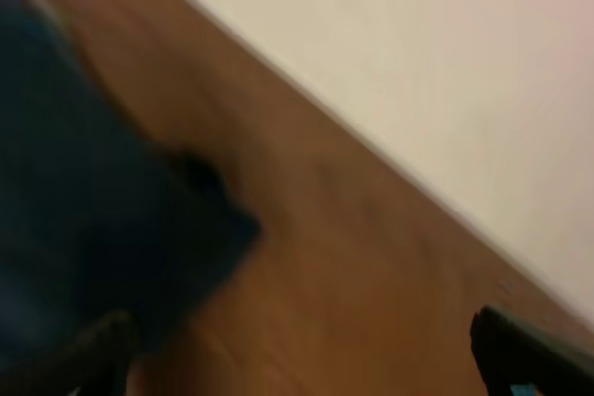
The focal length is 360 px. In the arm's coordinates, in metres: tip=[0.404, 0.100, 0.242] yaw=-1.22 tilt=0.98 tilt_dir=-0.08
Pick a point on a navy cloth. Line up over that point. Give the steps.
Navy cloth: pixel (94, 234)
Where the gripper would land: (142, 339)
Offset right in the image ≈ -0.053 m
Offset up in the image ≈ 0.083 m
Image right, in the arm's axes = (cos(yaw), sin(yaw)) = (cos(-1.22), sin(-1.22)) = (0.344, -0.939)
Image up, in the arm's axes = (-sin(yaw), cos(yaw)) = (0.939, 0.344)
Move = offset right × image right + offset up × image up = -0.053 × (0.344, -0.939) + 0.083 × (0.939, 0.344) = (0.060, 0.078) m
Goal = tip + move = (0.404, 0.100) + (0.060, 0.078) = (0.464, 0.178) m
Distance to move = √(0.060² + 0.078²) = 0.098 m
Lined up to begin with (within 0.02 m)? 0.098 ≥ 0.02, so no
